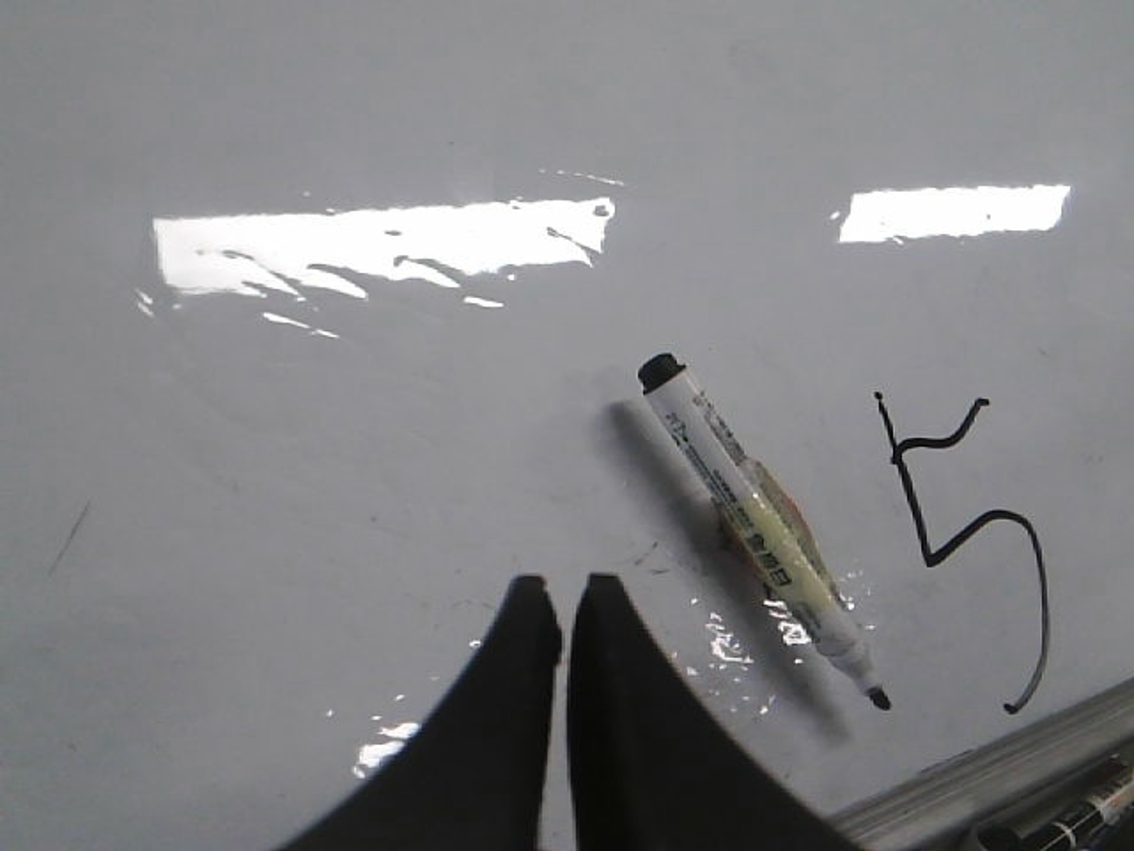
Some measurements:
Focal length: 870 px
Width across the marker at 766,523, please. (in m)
I'd put it at 0.021 meters.
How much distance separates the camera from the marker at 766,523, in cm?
It's roughly 25.6 centimeters from the lens.
